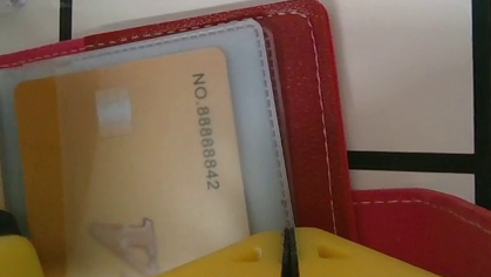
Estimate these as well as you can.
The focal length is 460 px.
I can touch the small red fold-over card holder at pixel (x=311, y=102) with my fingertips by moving 0.4 centimeters to the right, 2.5 centimeters up and 1.7 centimeters forward.
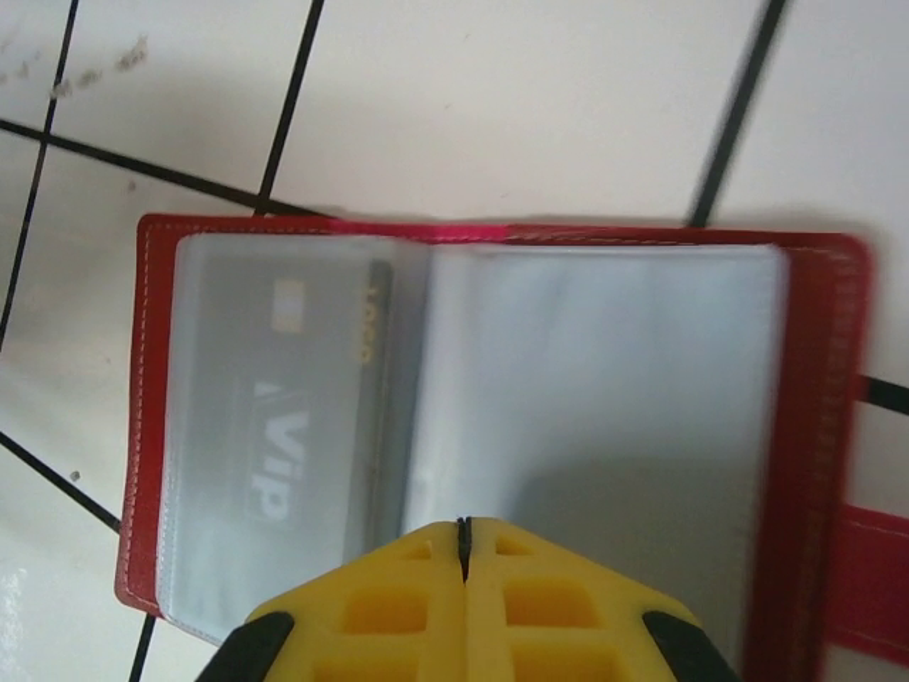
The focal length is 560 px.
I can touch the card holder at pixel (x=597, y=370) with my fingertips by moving 2.2 centimeters to the right, 2.6 centimeters up and 1.6 centimeters forward.
